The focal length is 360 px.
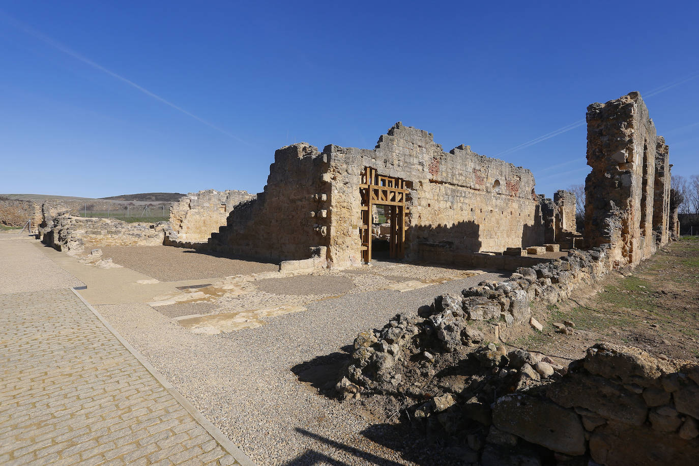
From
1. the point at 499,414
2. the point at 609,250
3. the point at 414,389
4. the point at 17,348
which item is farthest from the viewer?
the point at 609,250

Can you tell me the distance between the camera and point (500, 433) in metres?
2.78

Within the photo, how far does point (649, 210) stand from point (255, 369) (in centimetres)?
1707

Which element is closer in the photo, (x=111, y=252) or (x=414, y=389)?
(x=414, y=389)

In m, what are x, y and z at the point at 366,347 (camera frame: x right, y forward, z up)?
(0.21, 4.34, -1.40)

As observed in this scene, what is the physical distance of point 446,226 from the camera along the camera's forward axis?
17875 millimetres

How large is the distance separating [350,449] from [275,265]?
11.2m

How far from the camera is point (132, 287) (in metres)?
9.23

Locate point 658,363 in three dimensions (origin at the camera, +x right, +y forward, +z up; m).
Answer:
(2.06, 2.37, -0.87)

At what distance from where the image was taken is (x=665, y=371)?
2297 millimetres

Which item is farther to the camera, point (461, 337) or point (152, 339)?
point (152, 339)

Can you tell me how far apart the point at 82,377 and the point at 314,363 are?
2636 millimetres

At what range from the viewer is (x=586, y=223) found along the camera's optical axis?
1220 cm

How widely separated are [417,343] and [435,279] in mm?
6979

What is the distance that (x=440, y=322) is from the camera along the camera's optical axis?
4.31 meters

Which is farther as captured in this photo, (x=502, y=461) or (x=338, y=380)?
(x=338, y=380)

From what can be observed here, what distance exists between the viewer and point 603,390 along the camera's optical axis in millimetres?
2484

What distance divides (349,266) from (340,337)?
7805 millimetres

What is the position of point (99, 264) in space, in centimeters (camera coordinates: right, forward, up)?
(-941, 1337, -118)

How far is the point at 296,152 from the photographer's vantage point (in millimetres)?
14492

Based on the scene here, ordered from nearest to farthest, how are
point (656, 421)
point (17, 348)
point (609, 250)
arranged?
point (656, 421) < point (17, 348) < point (609, 250)

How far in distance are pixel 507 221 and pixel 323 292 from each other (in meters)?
16.8

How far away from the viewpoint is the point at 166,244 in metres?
25.1
